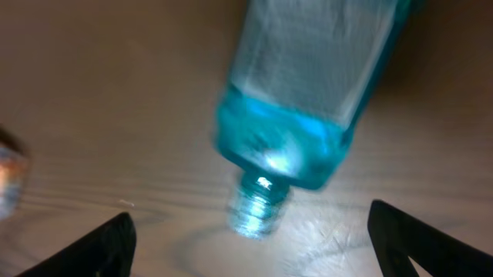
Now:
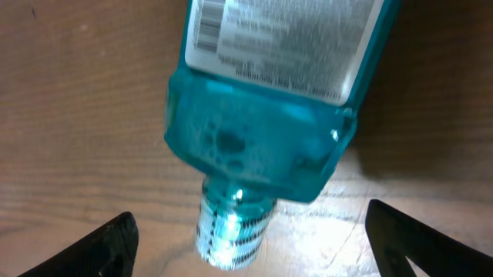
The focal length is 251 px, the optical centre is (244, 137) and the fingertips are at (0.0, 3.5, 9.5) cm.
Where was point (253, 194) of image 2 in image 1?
[276, 183]
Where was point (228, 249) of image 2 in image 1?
[254, 223]
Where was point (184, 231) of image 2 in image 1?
[209, 215]
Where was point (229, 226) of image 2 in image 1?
[255, 206]
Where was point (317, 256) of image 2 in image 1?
[317, 234]
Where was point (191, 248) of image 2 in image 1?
[216, 228]
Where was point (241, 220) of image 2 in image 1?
[265, 202]
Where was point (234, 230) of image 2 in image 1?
[260, 209]
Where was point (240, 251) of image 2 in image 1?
[263, 226]
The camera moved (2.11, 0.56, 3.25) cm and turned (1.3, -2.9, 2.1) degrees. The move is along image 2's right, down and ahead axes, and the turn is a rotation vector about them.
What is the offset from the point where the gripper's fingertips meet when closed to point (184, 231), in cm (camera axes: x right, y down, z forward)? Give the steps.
Same point in image 1: (209, 215)
Lens distortion: small
Corrected for the turn = (209, 215) rotated by (-1.3, 2.9, -2.1) degrees = (225, 222)
Disparity in x = 225 - 184 = 41 px
Pixels from centre = 225 - 244 = -19 px
Depth = (focal length · move right - pixels from centre · move ahead) / disparity = (251 · 2.11 - (-19) · 3.25) / 41 = (529.61 - (-61.75)) / 41 = 591.36 / 41 = 14.4 cm
Right of the camera = (x - centre x) · depth / focal length = (184 - 244) · 14.4 / 251 = -3.4 cm
Down from the camera = (y - centre y) · depth / focal length = (231 - 137) · 14.4 / 251 = 5.4 cm
From the fingertips = (right, down, depth) - fingertips = (-3.4, 5.4, 14.4) - (0.0, 3.5, 9.5) = (-3.4, 1.9, 4.9) cm
Between the fingers? no
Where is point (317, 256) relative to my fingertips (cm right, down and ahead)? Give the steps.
Same point in image 1: (317, 234)
Lens distortion: small
Corrected for the turn = (317, 234) rotated by (-1.3, 2.9, -2.1) degrees = (335, 239)
Disparity in x = 335 - 317 = 18 px
Pixels from centre = 335 - 244 = 91 px
Depth = (focal length · move right - pixels from centre · move ahead) / disparity = (251 · 2.11 - 91 · 3.25) / 18 = (529.61 - 295.75) / 18 = 233.86 / 18 = 13.0 cm
Right of the camera = (x - centre x) · depth / focal length = (317 - 244) · 13.0 / 251 = 3.8 cm
Down from the camera = (y - centre y) · depth / focal length = (256 - 137) · 13.0 / 251 = 6.2 cm
From the fingertips = (right, down, depth) - fingertips = (3.8, 6.2, 13.0) - (0.0, 3.5, 9.5) = (3.8, 2.7, 3.5) cm
Between the fingers? no
